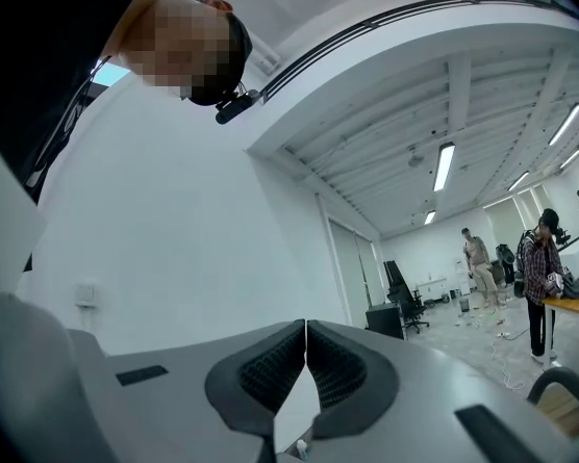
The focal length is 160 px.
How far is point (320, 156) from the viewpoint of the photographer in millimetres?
1738

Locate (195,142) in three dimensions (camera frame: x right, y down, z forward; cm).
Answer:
(-63.3, -59.8, 91.0)

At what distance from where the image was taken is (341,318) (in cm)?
145.7

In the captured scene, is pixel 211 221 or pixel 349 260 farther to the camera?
pixel 349 260

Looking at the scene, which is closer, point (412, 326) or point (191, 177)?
point (191, 177)

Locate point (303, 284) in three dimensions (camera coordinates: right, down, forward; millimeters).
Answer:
(111, 432, 1224)

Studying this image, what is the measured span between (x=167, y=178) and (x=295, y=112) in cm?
93.1

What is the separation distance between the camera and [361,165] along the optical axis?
1.923m

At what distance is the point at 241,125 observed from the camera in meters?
1.346

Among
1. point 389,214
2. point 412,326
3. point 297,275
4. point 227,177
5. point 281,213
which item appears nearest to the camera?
point 227,177

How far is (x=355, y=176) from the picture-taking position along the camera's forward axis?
6.958 feet

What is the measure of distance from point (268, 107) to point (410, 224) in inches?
191.39

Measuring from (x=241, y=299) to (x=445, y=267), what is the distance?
543.8 cm

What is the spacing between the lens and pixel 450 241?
10.786ft

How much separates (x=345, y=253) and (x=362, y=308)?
1.130 metres

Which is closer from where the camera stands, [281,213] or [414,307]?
[281,213]

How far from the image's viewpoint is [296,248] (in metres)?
1.329

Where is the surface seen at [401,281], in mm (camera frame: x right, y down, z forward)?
(3285, 1448, 3798)

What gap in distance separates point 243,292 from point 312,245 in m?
0.918

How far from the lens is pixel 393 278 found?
154.72 inches

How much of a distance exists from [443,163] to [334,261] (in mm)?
1896

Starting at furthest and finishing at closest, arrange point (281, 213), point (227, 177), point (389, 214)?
point (389, 214) > point (281, 213) > point (227, 177)

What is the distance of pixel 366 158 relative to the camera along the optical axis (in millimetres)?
1793
